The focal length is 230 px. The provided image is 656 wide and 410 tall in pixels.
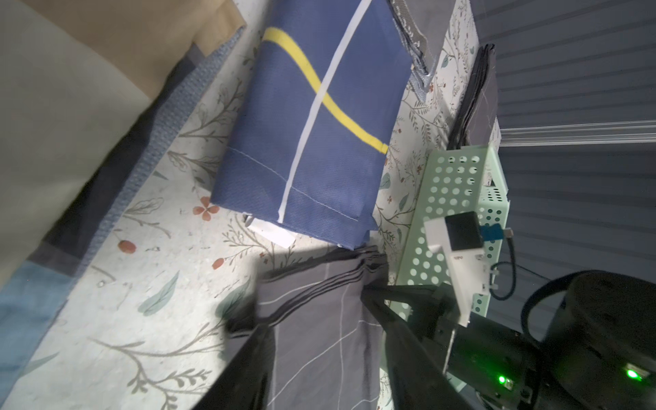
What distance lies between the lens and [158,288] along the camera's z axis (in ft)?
0.436

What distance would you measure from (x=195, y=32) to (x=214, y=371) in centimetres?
19.4

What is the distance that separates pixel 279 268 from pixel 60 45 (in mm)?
159

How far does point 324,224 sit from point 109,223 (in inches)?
5.40

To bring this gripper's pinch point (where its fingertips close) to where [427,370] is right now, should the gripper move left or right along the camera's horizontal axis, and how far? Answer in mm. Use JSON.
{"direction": "right", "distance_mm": 29}

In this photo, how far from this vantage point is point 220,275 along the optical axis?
0.158 meters

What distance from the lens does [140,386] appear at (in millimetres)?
133

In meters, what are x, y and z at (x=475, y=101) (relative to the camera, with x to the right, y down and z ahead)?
(0.271, -0.175, 0.418)

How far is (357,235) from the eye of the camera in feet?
0.759

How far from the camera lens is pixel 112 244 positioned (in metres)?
0.117

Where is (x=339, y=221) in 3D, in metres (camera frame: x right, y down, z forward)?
(0.011, 0.015, 0.212)

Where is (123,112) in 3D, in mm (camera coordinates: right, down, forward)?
(-82, -35, 93)

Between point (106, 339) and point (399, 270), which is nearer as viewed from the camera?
point (106, 339)

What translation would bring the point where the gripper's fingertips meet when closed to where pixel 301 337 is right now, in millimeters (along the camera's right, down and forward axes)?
(-22, 56, 101)

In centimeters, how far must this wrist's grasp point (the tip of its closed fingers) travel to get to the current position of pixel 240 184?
9.1

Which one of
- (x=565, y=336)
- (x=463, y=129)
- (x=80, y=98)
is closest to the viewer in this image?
(x=80, y=98)

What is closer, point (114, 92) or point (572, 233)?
point (114, 92)

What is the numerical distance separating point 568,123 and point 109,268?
3.156ft

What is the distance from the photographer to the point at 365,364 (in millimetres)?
279

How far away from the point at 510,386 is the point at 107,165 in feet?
0.949

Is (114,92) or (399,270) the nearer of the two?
(114,92)

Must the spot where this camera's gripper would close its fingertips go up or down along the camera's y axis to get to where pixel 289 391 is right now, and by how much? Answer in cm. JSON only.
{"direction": "down", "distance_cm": 9.4}

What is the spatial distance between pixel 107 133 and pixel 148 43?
0.122ft

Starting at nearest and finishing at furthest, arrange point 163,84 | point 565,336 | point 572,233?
point 163,84 → point 565,336 → point 572,233

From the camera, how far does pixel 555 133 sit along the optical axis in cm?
66.0

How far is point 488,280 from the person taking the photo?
0.671 feet

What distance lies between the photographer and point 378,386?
0.295 meters
